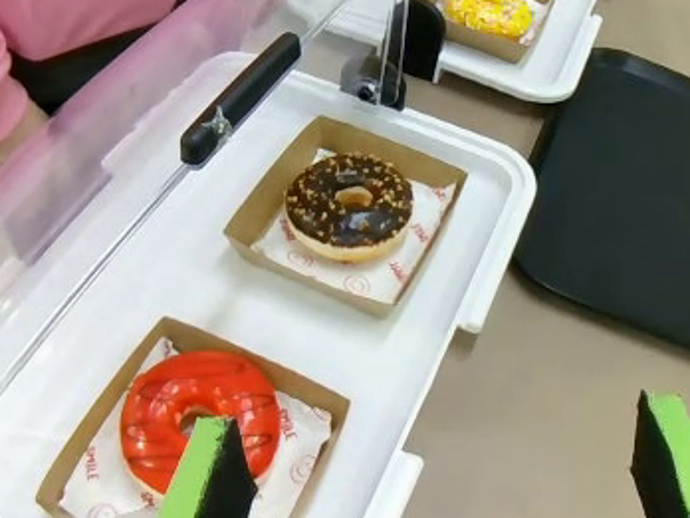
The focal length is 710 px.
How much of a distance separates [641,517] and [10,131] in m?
0.527

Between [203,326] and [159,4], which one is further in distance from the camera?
[159,4]

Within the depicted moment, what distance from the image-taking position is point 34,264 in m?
0.278

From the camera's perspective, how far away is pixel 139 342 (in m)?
0.420

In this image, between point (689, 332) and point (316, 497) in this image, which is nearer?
point (316, 497)

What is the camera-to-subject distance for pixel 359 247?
480mm

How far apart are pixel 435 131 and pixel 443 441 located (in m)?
0.254

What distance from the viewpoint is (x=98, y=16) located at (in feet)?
1.777

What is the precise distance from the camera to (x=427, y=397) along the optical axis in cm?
44.6

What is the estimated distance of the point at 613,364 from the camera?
0.466 metres

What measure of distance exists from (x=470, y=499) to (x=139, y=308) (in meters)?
0.245

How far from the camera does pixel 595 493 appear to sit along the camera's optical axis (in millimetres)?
407

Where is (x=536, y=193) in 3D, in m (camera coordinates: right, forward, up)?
(0.154, 0.559, 0.053)

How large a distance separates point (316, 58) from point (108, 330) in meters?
0.289

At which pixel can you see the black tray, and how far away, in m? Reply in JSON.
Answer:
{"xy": [669, 203], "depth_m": 0.563}

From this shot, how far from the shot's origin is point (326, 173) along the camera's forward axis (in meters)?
0.520

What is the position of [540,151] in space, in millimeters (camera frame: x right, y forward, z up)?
(165, 586, 91)
